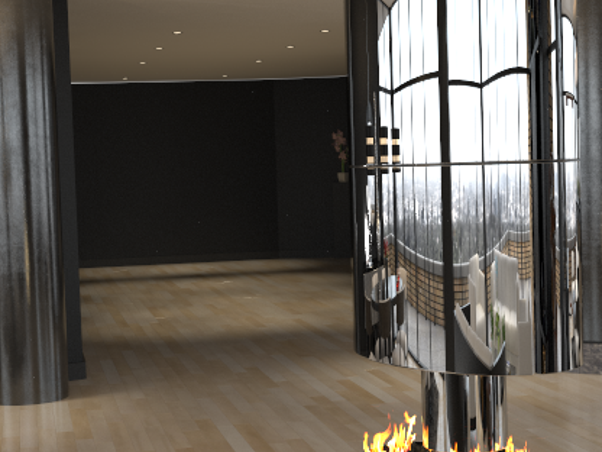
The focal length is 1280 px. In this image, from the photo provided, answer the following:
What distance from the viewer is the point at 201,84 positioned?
19.2 m

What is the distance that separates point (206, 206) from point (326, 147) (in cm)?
204

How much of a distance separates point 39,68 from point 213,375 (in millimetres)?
2494

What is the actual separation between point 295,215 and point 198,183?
1.56 metres

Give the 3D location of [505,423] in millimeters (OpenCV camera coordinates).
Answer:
(629, 608, 3943)

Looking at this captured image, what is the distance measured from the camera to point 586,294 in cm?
865

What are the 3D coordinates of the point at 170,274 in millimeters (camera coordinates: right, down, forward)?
(-1793, 663, 17411)

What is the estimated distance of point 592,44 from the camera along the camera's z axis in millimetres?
8538

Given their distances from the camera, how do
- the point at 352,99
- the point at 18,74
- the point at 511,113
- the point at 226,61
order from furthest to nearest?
the point at 226,61, the point at 18,74, the point at 352,99, the point at 511,113

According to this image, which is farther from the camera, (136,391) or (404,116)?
(136,391)

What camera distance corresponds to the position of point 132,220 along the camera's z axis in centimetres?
1908

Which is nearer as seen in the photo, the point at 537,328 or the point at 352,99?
the point at 537,328

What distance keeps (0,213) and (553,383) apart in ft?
12.3

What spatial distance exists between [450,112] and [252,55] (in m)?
11.5

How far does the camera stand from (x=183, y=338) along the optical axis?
11035mm

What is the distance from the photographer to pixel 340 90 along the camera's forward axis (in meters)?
19.4

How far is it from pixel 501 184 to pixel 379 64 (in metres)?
0.54

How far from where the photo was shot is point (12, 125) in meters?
8.04

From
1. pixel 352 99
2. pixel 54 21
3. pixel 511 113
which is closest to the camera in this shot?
pixel 511 113

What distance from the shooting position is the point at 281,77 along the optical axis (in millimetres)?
19104

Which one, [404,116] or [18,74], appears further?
[18,74]

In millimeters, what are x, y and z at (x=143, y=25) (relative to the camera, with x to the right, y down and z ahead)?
(-1388, -1768, 11262)

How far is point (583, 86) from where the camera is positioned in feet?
28.1
